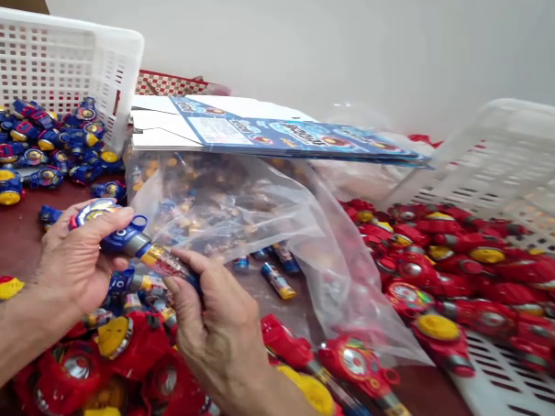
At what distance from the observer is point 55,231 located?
0.22 m

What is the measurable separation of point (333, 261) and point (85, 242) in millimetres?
420

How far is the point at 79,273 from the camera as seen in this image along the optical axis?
0.20 metres

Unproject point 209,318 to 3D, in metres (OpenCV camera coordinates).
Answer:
(-0.051, 0.107, 0.236)

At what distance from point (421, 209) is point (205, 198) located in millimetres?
468

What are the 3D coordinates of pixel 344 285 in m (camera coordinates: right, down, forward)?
(0.081, 0.138, 0.515)

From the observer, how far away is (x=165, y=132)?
480 millimetres

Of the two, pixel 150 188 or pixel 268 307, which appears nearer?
pixel 150 188

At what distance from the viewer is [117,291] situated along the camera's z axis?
1.155ft

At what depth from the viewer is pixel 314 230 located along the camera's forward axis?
0.48 metres

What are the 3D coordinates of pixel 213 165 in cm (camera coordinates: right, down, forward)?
(-13.2, -12.3, 65.3)

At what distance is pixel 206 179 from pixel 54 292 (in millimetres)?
469

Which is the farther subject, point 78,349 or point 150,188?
point 150,188

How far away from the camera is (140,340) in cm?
27.0

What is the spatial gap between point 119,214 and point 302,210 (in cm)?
30.8

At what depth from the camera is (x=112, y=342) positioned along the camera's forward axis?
25.8 cm

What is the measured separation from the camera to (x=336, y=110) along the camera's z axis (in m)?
1.13

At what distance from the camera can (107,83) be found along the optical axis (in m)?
0.54

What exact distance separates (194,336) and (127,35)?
0.64 metres

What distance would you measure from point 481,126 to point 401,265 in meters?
0.36
